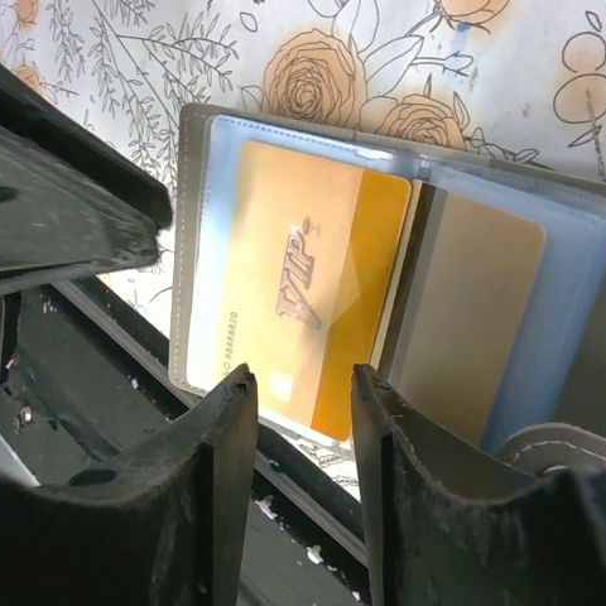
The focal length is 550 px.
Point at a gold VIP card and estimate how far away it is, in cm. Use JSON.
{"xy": [318, 215], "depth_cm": 15.8}
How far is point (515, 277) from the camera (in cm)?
13.6
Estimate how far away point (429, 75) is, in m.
0.146
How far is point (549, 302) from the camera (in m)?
0.133
